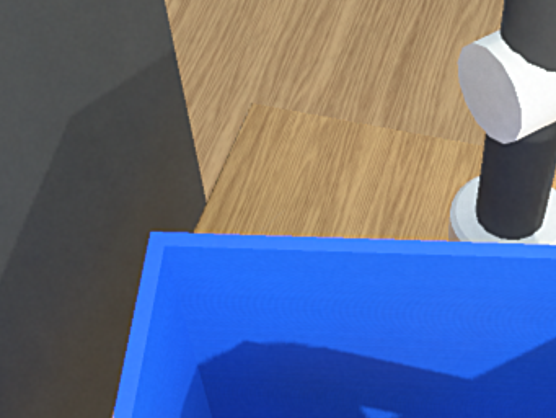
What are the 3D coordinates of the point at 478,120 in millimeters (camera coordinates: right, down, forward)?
(133, -59, 683)

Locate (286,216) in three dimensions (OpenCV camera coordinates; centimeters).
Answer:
(0.7, 0.6, 83.9)

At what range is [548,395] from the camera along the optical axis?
645 millimetres

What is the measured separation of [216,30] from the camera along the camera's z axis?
6.530ft

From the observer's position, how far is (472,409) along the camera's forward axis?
2.194 feet

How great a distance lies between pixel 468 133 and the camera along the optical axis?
178.3cm

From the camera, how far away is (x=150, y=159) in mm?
910

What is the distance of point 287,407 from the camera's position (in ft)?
2.266

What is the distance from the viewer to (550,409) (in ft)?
2.162

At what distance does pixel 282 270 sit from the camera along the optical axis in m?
0.561

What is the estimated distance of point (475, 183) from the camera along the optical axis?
0.801 meters
